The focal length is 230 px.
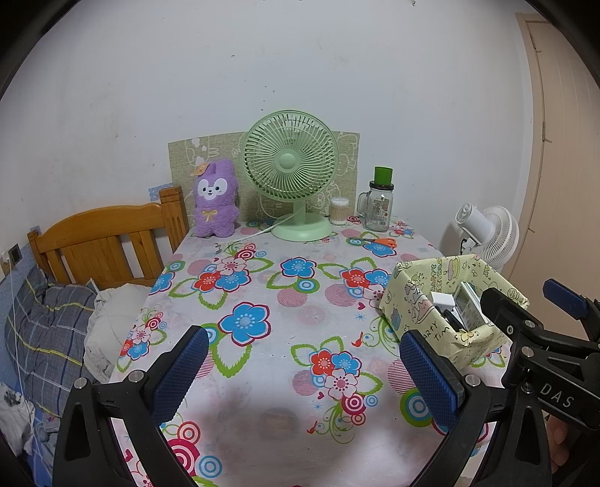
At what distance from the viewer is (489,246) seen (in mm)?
650

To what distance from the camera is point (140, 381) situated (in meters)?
0.057

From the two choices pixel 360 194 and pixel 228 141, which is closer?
pixel 228 141

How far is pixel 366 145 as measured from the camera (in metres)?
0.651

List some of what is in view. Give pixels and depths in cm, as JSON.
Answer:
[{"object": "flower-print tablecloth", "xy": [263, 300], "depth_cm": 39.4}]

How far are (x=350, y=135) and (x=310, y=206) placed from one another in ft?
0.885

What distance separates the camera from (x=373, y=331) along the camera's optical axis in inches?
12.94

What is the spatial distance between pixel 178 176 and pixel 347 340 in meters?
0.660

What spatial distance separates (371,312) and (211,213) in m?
0.474

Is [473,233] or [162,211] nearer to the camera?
[162,211]

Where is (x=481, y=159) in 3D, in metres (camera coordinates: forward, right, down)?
(0.700, 0.775, -0.445)

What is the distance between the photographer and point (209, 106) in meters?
0.521

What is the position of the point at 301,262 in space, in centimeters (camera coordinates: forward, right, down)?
(50.4, -0.2, 0.2)

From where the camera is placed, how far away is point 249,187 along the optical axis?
2.201 ft

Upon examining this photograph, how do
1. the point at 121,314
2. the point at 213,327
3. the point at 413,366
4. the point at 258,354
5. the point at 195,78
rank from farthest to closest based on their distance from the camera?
1. the point at 195,78
2. the point at 121,314
3. the point at 213,327
4. the point at 258,354
5. the point at 413,366

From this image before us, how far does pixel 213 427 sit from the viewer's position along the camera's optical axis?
0.197 meters

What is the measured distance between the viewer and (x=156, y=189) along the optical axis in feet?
2.008

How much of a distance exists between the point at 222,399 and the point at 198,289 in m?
0.243
